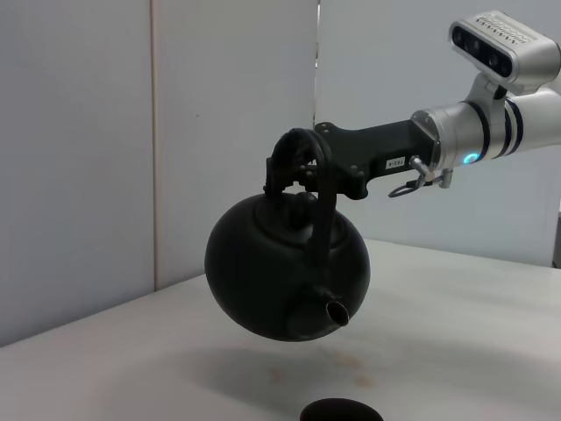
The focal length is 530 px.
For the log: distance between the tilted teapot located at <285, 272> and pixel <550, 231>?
594 mm
